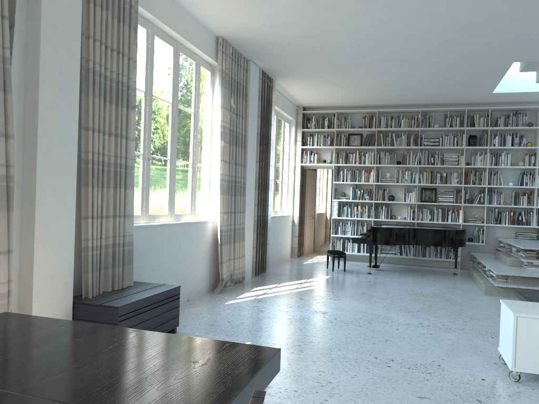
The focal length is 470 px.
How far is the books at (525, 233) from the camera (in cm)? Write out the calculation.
Endpoints: (515, 233), (536, 233)
Real span ≈ 39.5 cm
Span in the image = 536 - 515 = 21 px
Distance from the camera = focal length × real span / span in the image = 470 × 39.5 / 21 = 884.0 cm
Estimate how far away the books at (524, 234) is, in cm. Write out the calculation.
Endpoints: (515, 233), (537, 234)
Real span ≈ 41.4 cm
Span in the image = √((537 - 515)² + (234 - 233)²) = 22 px
Distance from the camera = focal length × real span / span in the image = 470 × 41.4 / 22 = 884.5 cm
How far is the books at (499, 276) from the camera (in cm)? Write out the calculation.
Endpoints: (490, 274), (506, 277)
Real span ≈ 24.0 cm
Span in the image = √((506 - 490)² + (277 - 274)²) = 16 px
Distance from the camera = focal length × real span / span in the image = 470 × 24.0 / 16 = 705.0 cm
